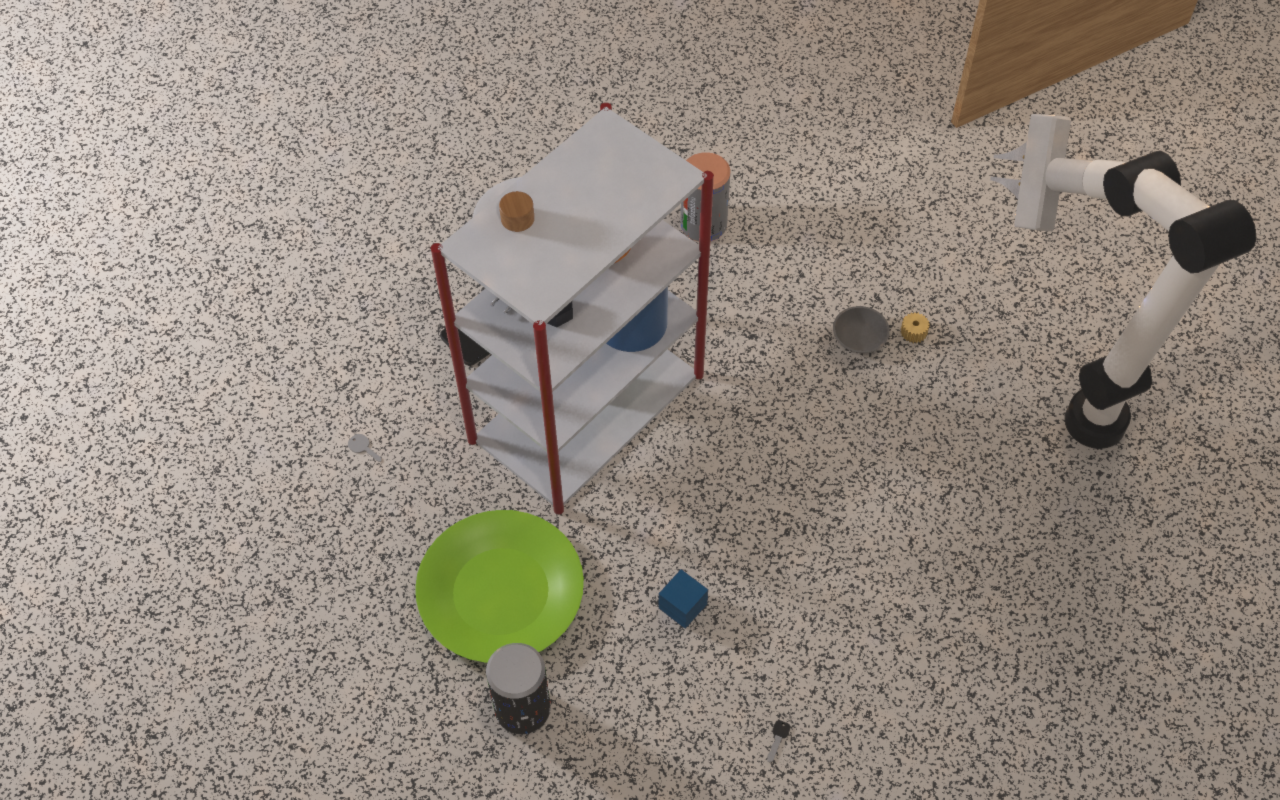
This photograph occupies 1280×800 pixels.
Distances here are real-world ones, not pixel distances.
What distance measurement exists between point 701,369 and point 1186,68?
3.050 ft

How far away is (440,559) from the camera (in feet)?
6.44

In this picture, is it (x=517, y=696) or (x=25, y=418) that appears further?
(x=25, y=418)

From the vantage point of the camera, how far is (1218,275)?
2204 millimetres

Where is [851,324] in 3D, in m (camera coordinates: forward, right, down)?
(2.159, 0.287, -0.102)

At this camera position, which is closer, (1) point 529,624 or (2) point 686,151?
(1) point 529,624

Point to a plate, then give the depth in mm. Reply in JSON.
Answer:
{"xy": [499, 584], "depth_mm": 1958}

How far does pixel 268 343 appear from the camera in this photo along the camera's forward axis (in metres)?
2.15

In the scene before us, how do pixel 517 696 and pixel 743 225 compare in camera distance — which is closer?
pixel 517 696

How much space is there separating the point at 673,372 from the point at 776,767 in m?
0.55

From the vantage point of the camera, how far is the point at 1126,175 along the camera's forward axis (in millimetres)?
1847

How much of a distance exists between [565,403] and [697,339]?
212mm

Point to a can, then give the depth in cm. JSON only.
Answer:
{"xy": [518, 688], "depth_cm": 176.1}

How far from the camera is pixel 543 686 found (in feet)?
5.85

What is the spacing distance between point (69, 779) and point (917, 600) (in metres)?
1.02

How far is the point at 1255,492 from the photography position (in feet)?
6.64

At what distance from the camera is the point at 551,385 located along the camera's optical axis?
176.5cm

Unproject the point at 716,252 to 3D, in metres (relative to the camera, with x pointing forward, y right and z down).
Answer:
(2.231, 0.107, -0.206)

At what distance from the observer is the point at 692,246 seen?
1891 mm
